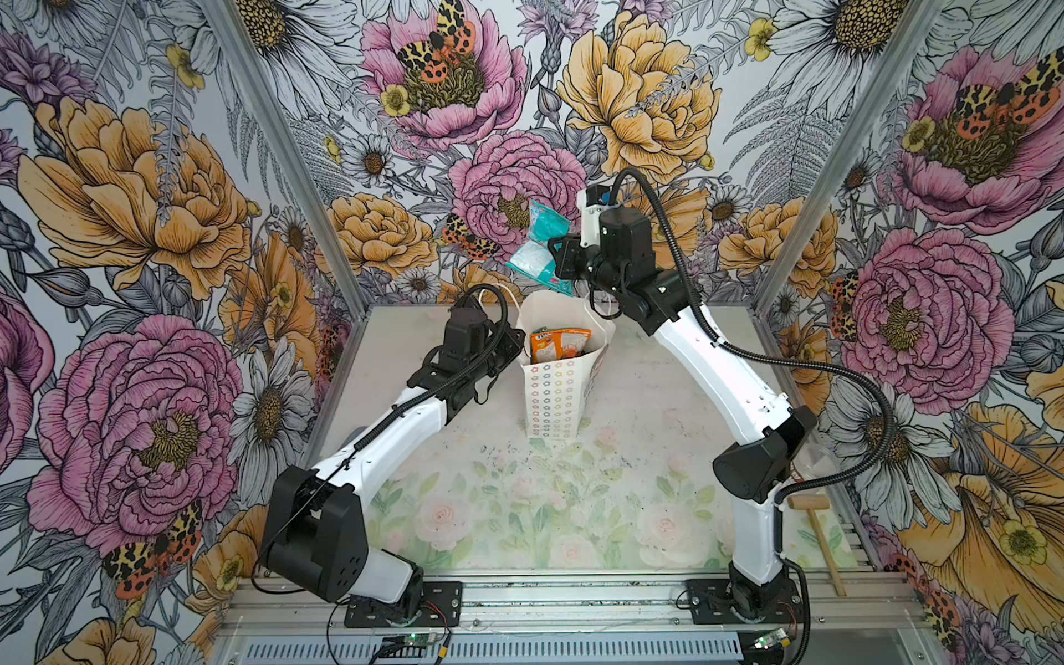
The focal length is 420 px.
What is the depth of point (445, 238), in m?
1.10
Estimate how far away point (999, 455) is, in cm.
62.8
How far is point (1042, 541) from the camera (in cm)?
57.5
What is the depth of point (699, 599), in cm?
75.6
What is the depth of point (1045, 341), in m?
0.57
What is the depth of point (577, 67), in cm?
81.1
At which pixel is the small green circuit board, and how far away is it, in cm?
(423, 639), 72.0 cm
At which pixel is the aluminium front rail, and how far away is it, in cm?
(479, 622), 74.8 cm
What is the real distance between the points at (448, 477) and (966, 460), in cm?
92.2
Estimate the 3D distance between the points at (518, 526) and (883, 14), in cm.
115.6
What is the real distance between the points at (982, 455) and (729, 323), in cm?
63.4
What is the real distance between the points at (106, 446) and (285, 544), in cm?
32.8
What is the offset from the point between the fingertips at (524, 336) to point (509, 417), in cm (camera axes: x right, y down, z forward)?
-4.3, 18.8, 16.1
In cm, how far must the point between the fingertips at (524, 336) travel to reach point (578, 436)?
28.6
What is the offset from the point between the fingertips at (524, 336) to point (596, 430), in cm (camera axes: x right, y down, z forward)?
16.0, 21.6, 13.9
